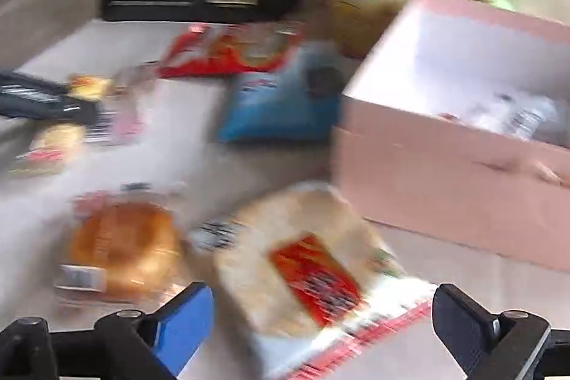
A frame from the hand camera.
Question: Does the rice-cracker pack measure wider than 100 millimetres?
Answer: Nope

Question: Against the bun, is the pink box located at (x=528, y=191) down or up in the picture?
Answer: Up

Question: Which direction, right or left, would a robot push the pink box located at (x=528, y=191) to get it to the rice-cracker pack?
Answer: Left

